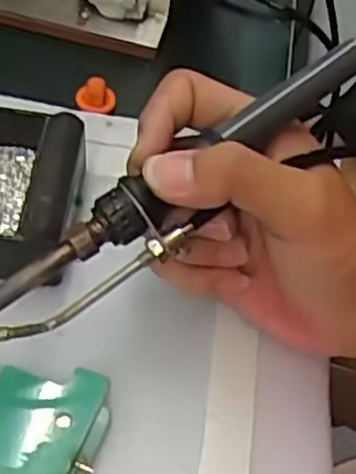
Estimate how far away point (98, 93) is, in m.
0.382
